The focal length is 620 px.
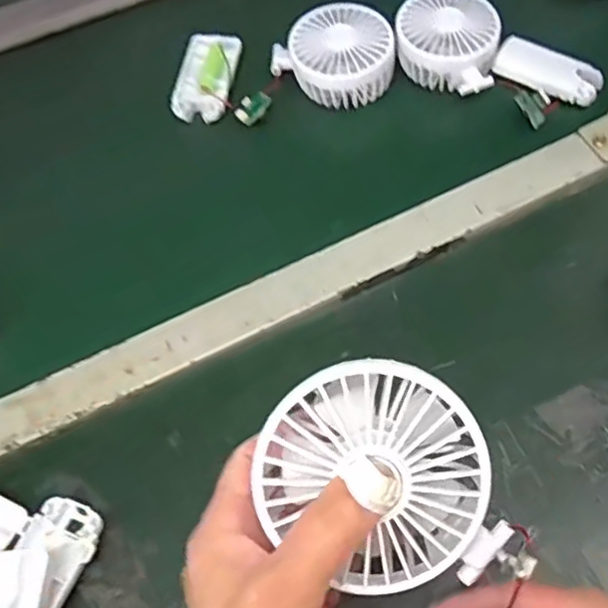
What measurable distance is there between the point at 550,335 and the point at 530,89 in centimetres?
23.2

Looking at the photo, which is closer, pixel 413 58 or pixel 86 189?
pixel 413 58

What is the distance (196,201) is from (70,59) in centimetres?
17.3

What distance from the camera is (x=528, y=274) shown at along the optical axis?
0.452 meters

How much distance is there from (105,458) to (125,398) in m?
0.044

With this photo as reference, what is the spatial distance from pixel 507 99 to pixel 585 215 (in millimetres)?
129

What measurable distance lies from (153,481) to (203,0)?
0.478 m

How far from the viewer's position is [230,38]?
23.74 inches

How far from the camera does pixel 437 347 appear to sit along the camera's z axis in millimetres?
435

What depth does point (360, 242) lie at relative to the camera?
48.2 cm

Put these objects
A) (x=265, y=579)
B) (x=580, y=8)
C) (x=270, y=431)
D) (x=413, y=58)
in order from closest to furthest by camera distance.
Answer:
(x=265, y=579) < (x=270, y=431) < (x=413, y=58) < (x=580, y=8)

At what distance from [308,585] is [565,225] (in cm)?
37.3

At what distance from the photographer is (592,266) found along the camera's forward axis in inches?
17.53

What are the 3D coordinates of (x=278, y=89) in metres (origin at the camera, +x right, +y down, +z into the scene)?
(-0.018, -0.183, 0.567)

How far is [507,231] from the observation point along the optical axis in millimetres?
471

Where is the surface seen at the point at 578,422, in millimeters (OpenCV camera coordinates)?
(184, 79, 386)

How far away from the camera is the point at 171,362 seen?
45.7 centimetres

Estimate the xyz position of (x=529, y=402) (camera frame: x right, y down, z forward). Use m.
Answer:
(0.155, 0.067, 0.401)

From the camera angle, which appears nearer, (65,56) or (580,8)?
(580,8)

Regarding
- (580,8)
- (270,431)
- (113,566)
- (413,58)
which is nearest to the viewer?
(270,431)

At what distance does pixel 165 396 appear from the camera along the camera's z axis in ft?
1.462

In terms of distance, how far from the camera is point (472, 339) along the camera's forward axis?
43.4cm

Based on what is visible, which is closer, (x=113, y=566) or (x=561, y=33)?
(x=113, y=566)
